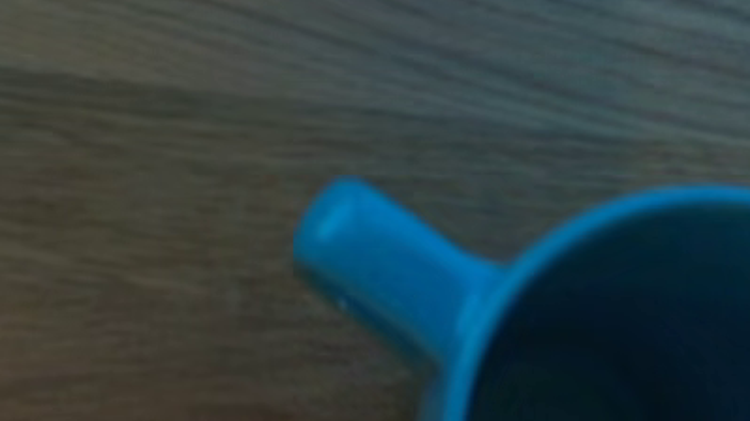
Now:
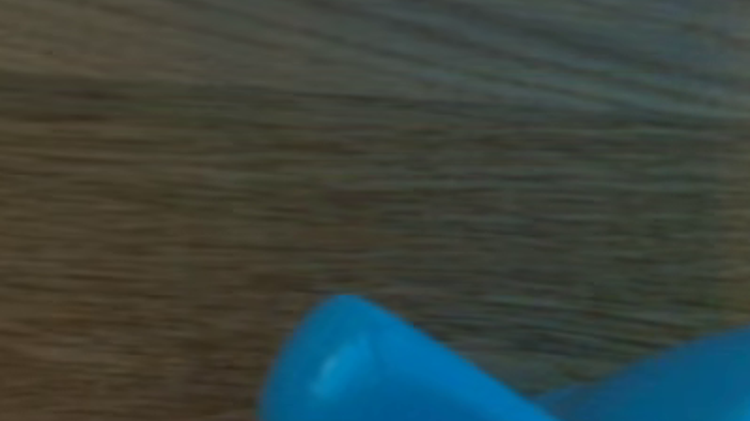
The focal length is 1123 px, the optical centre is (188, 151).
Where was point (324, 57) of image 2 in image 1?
[347, 81]
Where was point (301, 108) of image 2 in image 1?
[330, 115]
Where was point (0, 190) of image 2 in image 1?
[122, 160]
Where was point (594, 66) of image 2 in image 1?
[538, 97]
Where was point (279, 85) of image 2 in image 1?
[315, 99]
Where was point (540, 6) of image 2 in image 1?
[501, 54]
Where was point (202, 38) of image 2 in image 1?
[263, 64]
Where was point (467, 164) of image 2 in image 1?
[445, 160]
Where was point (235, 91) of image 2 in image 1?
[285, 101]
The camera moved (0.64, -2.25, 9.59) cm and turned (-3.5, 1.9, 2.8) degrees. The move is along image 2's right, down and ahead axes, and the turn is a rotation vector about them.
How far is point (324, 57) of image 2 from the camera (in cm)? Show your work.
In image 1: (347, 81)
Lens distortion: small
With the camera's turn undone = (347, 81) rotated by (3.5, -1.9, -2.8) degrees = (305, 5)
Disparity in y = 5 - 57 = -52 px
Pixels from centre = 5 - 151 = -146 px
Depth = (focal length * move down - pixels from centre * move ahead) / disparity = (1123 * (-2.25) - (-146) * 9.59) / (-52) = (-2526.75 - (-1400.14)) / (-52) = -1126.61 / (-52) = 21.7 cm
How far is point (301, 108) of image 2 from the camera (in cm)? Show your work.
In image 1: (330, 115)
Lens distortion: small
With the camera's turn undone = (330, 115) rotated by (3.5, -1.9, -2.8) degrees = (289, 40)
Disparity in y = 40 - 108 = -68 px
Pixels from centre = 40 - 151 = -111 px
Depth = (focal length * move down - pixels from centre * move ahead) / disparity = (1123 * (-2.25) - (-111) * 9.59) / (-68) = (-2526.75 - (-1064.49)) / (-68) = -1462.26 / (-68) = 21.5 cm
